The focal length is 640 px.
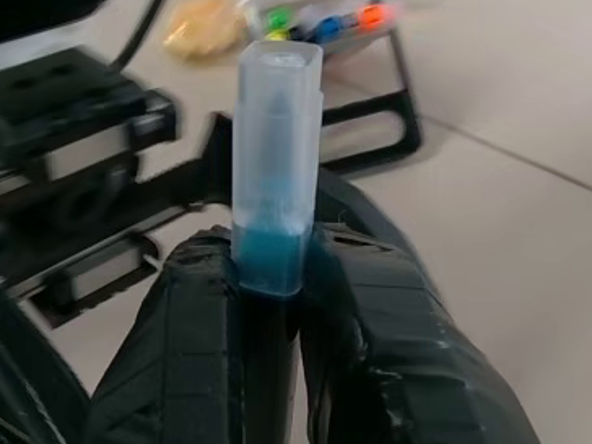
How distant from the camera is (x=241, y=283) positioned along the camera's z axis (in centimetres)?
8.4

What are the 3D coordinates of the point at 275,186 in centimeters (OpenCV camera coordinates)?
(-0.3, -0.4, 8.0)

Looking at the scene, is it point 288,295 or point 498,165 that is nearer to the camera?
point 288,295

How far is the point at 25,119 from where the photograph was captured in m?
0.131

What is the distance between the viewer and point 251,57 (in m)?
0.079

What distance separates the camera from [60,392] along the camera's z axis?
96 mm

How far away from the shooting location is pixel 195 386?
2.35 inches

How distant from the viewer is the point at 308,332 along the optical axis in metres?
0.083

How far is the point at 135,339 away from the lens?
0.069 metres

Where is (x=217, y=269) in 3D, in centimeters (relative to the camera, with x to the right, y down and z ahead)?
(-1.0, 0.6, 8.0)

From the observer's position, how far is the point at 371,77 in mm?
402

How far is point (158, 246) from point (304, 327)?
0.090m

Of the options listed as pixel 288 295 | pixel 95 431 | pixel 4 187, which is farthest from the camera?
pixel 4 187

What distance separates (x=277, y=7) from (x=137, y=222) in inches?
8.44

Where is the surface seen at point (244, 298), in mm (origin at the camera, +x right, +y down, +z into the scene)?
(-7, 10, 84)

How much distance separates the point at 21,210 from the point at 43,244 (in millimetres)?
11

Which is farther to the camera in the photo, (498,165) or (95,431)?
(498,165)

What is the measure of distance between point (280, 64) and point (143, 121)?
0.075 meters

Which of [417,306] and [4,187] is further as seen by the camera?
[4,187]

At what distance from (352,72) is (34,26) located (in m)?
0.294

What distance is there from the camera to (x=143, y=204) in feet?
0.528

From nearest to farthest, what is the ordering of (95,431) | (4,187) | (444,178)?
(95,431) → (4,187) → (444,178)
